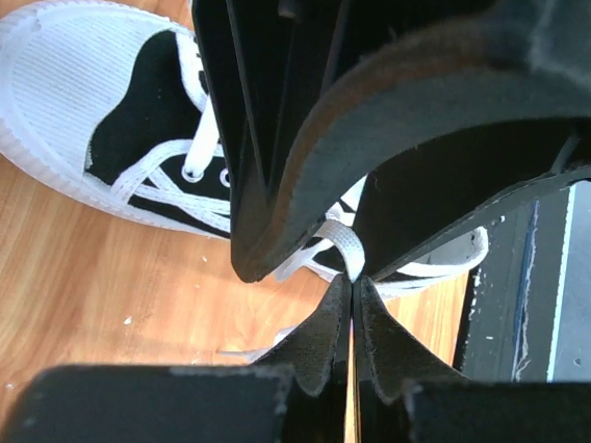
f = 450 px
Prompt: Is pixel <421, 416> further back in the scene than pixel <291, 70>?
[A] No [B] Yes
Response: [A] No

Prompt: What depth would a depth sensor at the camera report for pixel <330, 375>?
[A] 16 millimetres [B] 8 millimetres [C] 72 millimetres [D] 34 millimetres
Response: [C] 72 millimetres

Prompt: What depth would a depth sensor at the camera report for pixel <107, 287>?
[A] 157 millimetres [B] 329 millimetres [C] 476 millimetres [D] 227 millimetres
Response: [D] 227 millimetres

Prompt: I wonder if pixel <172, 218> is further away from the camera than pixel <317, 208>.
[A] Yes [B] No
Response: [A] Yes

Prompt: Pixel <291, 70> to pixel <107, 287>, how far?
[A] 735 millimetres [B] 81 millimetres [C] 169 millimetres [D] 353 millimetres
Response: [C] 169 millimetres

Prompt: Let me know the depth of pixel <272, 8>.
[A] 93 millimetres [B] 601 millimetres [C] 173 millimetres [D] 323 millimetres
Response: [A] 93 millimetres

